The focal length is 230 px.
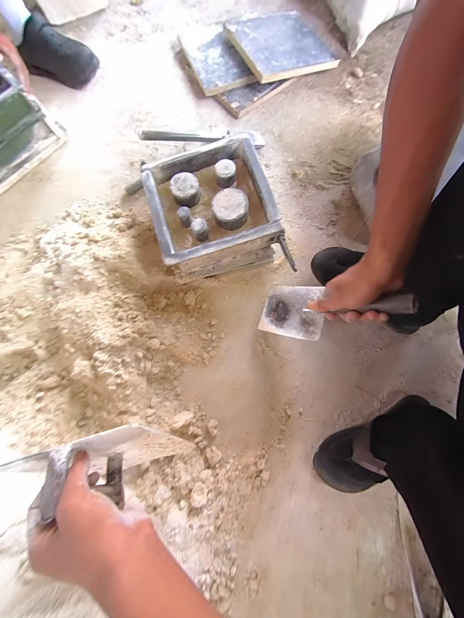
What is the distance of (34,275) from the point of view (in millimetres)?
479

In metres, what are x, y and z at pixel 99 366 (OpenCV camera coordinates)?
(-0.251, 0.109, 0.436)

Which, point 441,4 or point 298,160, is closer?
point 441,4

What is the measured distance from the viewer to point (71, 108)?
63.3 cm

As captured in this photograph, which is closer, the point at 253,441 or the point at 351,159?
the point at 253,441

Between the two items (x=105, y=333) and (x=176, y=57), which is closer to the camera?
(x=105, y=333)

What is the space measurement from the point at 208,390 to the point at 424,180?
1.584ft

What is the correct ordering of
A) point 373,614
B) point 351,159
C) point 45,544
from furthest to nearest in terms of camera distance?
point 351,159 → point 373,614 → point 45,544

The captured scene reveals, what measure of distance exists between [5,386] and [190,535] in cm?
47.6

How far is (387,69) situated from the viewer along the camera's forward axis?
65.6cm

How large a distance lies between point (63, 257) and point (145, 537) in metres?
0.48

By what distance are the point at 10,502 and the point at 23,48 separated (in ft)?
3.39

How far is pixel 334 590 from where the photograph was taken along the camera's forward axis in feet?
1.41

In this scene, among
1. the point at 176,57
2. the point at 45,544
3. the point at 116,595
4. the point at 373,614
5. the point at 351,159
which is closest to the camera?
the point at 116,595

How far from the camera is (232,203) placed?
0.46 meters

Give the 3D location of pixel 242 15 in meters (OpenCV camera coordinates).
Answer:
(0.032, -0.861, 0.679)

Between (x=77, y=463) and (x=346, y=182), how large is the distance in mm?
749

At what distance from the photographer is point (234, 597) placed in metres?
0.43

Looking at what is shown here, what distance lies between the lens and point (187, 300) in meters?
0.53

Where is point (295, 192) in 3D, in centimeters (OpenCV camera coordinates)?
(16.3, -30.1, 59.4)

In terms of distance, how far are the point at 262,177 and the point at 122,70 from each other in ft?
1.95

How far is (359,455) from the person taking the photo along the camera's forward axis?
432 millimetres

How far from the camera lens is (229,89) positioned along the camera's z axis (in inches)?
24.50
